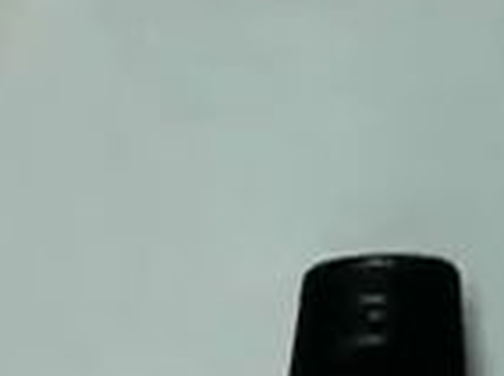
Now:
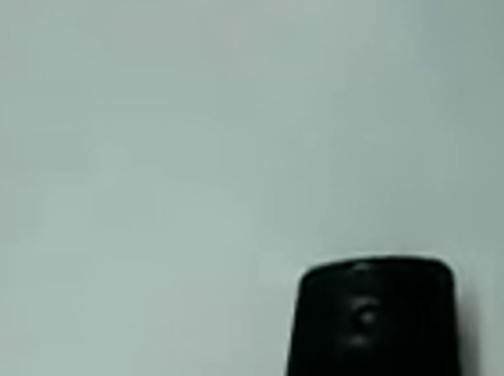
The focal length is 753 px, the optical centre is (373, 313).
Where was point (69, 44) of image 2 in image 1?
[437, 39]
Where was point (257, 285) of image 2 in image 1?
out of view
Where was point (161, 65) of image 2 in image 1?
out of view
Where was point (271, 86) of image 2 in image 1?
out of view
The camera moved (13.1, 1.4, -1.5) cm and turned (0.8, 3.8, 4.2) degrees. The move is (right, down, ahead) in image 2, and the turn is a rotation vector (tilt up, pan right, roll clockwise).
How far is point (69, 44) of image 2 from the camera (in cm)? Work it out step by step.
Match in image 1: (437, 39)
Lens distortion: too large to triangulate
Depth: about 29.3 cm
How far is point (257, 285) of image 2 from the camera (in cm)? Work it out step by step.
Match in image 1: out of view, so can't triangulate
Depth: about 19.7 cm
